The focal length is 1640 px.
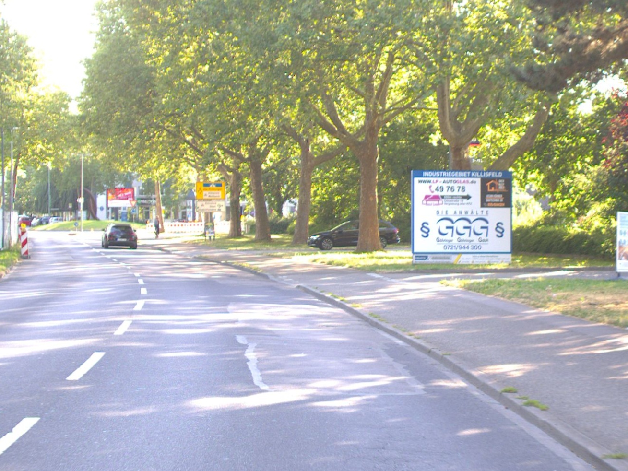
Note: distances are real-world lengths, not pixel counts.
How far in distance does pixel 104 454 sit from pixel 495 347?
1021 centimetres

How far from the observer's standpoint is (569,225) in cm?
7098

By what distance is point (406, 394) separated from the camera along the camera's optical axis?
14819mm

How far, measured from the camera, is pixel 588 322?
2469 cm

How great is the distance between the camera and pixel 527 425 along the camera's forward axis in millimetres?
12874

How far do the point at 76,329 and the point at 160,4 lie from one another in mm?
43603

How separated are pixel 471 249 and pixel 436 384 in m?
34.0

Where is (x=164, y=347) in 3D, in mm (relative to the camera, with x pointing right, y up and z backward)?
(-1773, -1321, -19540)

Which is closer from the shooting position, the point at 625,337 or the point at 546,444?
the point at 546,444

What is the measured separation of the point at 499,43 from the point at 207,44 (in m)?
24.4

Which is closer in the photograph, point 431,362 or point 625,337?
point 431,362

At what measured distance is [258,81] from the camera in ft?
210

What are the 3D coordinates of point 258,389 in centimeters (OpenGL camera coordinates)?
(-50, -139, -1493)

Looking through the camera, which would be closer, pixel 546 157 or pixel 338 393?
pixel 338 393

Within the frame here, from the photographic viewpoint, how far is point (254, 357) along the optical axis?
1849 centimetres

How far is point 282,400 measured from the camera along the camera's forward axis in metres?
14.0

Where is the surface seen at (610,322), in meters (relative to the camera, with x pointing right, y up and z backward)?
(4.31, -1.25, -23.89)

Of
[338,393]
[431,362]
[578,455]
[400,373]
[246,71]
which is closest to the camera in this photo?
[578,455]

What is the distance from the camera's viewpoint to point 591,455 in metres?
11.1

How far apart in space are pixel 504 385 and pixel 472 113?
39.2 m

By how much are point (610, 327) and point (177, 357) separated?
24.9 feet

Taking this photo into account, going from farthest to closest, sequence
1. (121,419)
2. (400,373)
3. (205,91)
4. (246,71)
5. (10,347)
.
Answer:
(205,91), (246,71), (10,347), (400,373), (121,419)

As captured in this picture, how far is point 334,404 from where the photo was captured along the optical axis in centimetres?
1403
